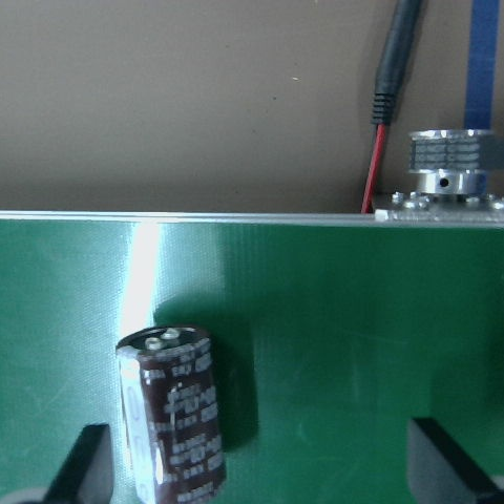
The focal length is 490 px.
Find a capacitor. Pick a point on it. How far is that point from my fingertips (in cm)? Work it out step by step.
Where the fingertips would meet: at (256, 431), depth ≈ 16.0 cm
Capacitor: at (169, 398), depth ≈ 15.4 cm
Forward = object depth - fingertip depth = 15.4 - 16.0 = -0.6 cm
Right of the fingertips ≈ -2.8 cm
Down from the fingertips ≈ -1.2 cm
Total distance = sqrt(forward^2 + right^2 + down^2) = sqrt((-0.6)^2 + (-2.8)^2 + (-1.2)^2) = 3.1 cm
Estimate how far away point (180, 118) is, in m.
0.226
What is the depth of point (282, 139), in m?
0.216
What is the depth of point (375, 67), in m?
0.201
